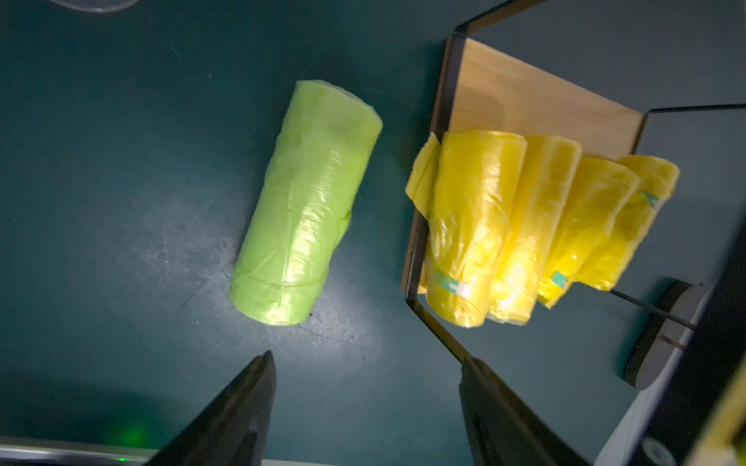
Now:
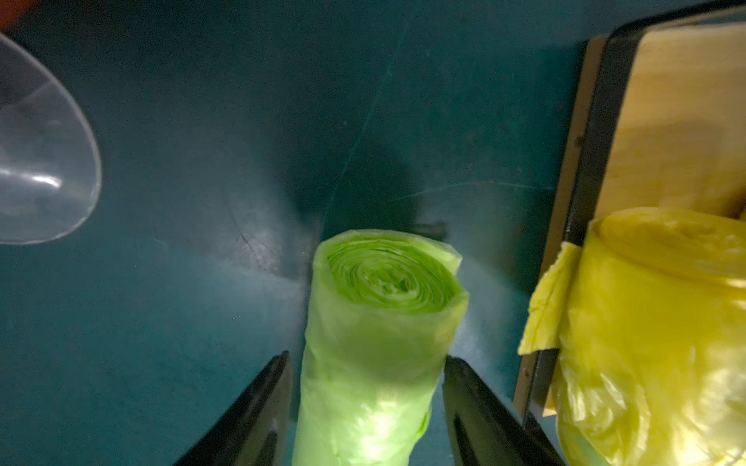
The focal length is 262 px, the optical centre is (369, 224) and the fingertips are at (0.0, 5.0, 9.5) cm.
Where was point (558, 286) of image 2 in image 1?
[429, 168]
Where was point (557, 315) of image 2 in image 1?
[428, 191]
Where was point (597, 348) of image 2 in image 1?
[445, 195]
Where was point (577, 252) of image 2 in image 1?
[439, 146]
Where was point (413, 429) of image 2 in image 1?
[343, 211]
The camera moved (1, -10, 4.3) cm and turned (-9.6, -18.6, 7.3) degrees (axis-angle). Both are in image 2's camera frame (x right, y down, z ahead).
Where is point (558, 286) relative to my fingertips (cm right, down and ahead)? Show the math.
In image 1: (429, 168)
Lens distortion: small
With the camera's turn undone = (429, 168) rotated by (9.6, 18.6, -7.3) degrees = (524, 93)
Shift in y = 93 - 286 = -193 px
Pixels from centre = 93 - 224 = -131 px
Depth = (focal length * move down - pixels from centre * move ahead) / shift = (262 * (-10) - (-131) * 4.3) / (-193) = (-2620 - (-563.3)) / (-193) = -2056.7 / (-193) = 10.7 cm
Right of the camera = (x - centre x) * depth / focal length = (558 - 369) * 10.7 / 262 = 7.7 cm
Down from the camera = (y - centre y) * depth / focal length = (286 - 224) * 10.7 / 262 = 2.5 cm
From the fingertips = (right, down, depth) - fingertips = (7.7, 2.5, 10.7) - (0.0, 5.0, 9.5) = (7.7, -2.5, 1.2) cm
Would closing now pinch that exact spot? no
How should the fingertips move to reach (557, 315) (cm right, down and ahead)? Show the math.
In image 1: (428, 191)
Lens distortion: small
With the camera's turn undone = (428, 191) rotated by (9.6, 18.6, -7.3) degrees = (524, 122)
Shift in y = 122 - 315 = -193 px
Pixels from centre = 122 - 224 = -102 px
Depth = (focal length * move down - pixels from centre * move ahead) / shift = (262 * (-10) - (-102) * 4.3) / (-193) = (-2620 - (-438.6)) / (-193) = -2181.4 / (-193) = 11.3 cm
Right of the camera: about 8.1 cm
Down from the camera: about 3.7 cm
From the fingertips = (right, down, depth) - fingertips = (8.1, 3.7, 11.3) - (0.0, 5.0, 9.5) = (8.1, -1.3, 1.8) cm
Would closing now pinch that exact spot? no
